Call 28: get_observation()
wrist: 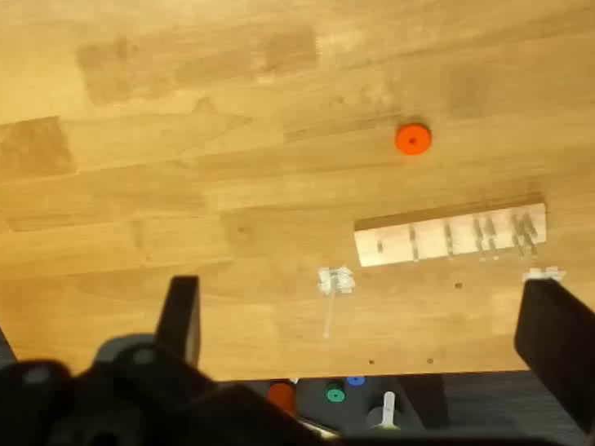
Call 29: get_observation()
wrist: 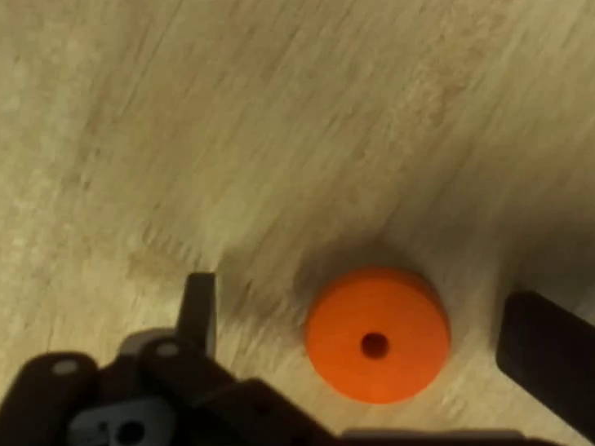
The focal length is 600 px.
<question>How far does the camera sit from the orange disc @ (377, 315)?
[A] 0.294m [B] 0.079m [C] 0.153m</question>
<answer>[C]</answer>
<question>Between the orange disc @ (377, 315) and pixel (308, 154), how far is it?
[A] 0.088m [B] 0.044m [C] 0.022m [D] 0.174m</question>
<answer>[B]</answer>
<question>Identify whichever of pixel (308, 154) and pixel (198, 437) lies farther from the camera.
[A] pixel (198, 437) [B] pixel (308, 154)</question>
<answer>[B]</answer>
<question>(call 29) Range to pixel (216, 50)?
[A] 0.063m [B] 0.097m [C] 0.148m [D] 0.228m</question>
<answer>[C]</answer>
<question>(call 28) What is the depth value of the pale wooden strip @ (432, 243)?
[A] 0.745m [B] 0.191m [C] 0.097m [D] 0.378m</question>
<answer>[A]</answer>
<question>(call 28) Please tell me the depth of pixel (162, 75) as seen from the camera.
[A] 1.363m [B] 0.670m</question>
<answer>[B]</answer>
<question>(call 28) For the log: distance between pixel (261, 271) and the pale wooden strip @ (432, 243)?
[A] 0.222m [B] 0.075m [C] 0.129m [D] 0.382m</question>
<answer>[A]</answer>
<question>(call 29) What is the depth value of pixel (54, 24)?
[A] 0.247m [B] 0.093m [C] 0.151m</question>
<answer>[C]</answer>
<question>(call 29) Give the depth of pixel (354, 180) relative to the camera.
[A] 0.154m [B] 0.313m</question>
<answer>[A]</answer>
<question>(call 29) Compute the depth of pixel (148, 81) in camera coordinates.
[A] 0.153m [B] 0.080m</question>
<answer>[A]</answer>
